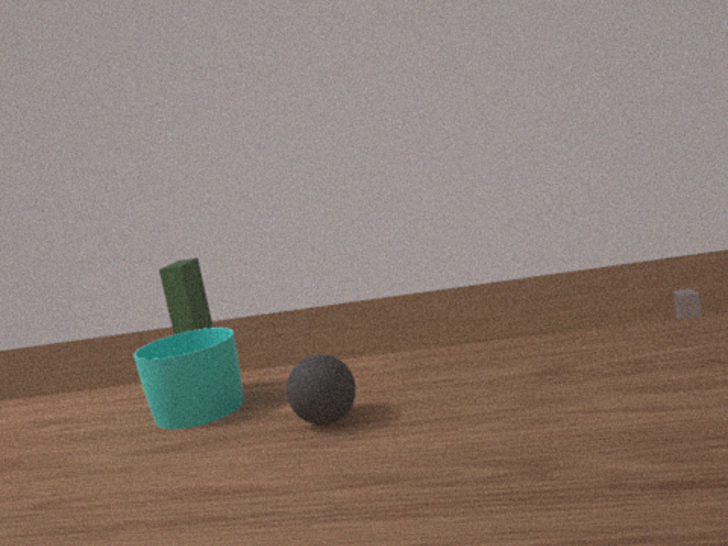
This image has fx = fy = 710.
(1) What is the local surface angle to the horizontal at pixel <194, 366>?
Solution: ~89°
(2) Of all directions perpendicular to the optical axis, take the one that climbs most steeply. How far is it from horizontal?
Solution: ~80°
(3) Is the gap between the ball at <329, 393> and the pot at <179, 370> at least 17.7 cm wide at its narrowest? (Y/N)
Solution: N
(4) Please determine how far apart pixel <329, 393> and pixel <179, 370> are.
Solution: ~17.4 cm
